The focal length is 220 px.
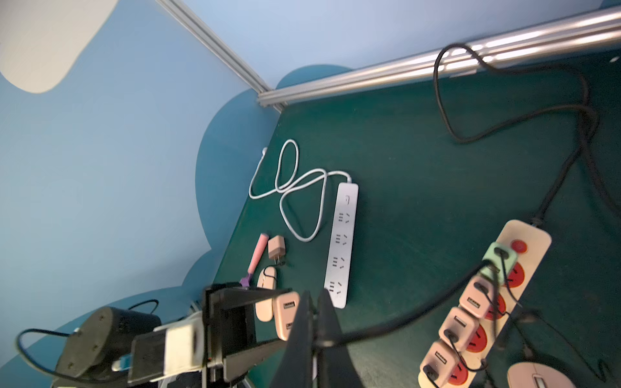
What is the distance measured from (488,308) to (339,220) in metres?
0.264

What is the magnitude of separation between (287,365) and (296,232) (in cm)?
50.8

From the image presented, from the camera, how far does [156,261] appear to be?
64.4cm

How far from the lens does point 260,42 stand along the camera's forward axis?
24.88 inches

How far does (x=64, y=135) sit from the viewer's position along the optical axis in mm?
498

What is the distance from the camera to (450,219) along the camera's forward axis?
371 mm

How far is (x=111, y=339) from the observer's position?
0.225 meters

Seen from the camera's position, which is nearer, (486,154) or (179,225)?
(486,154)

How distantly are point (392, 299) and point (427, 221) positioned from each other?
143mm

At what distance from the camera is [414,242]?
0.392 meters

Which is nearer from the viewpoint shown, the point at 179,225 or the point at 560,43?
the point at 560,43

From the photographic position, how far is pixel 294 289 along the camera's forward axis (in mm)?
509

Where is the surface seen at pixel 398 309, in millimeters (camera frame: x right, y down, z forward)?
(149, 201, 368)

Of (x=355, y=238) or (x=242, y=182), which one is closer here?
(x=355, y=238)

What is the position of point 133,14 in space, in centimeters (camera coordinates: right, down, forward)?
(-45.7, -40.4, 55.8)

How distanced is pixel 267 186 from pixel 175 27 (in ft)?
1.646

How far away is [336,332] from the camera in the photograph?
0.076m
